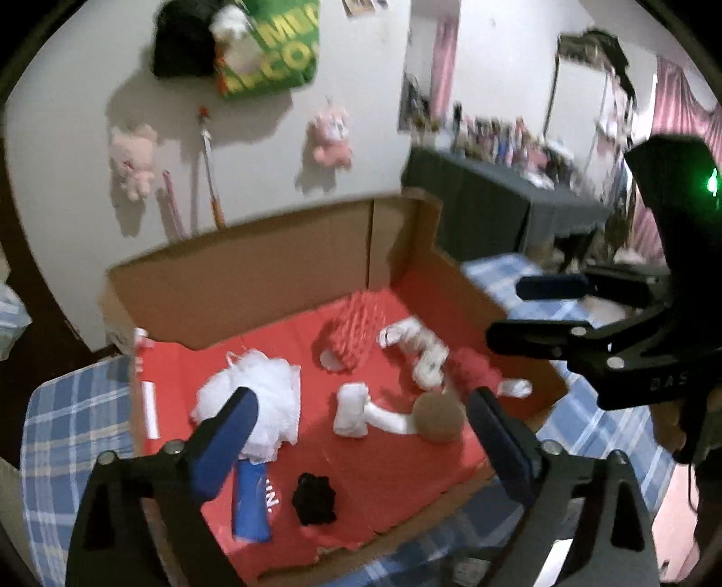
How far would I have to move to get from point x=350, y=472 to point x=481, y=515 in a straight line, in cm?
12.9 centimeters

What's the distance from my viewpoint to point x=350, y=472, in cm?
21.1 centimeters

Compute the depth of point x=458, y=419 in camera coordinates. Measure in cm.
24.3 centimeters

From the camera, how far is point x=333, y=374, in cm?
28.3 centimeters

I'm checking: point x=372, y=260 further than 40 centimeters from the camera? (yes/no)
no

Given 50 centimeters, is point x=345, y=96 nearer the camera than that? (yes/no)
no

